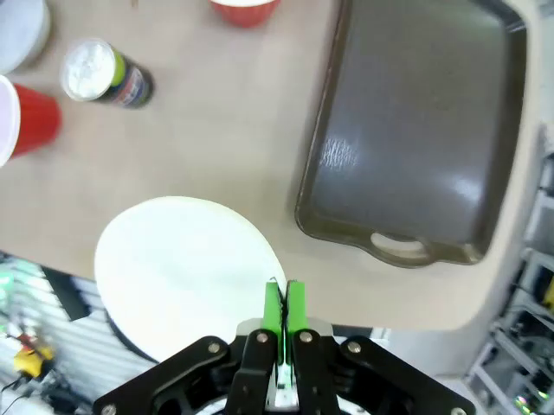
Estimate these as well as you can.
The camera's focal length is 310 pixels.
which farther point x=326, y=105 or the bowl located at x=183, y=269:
point x=326, y=105
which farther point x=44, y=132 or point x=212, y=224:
point x=44, y=132
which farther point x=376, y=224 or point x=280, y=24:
point x=376, y=224
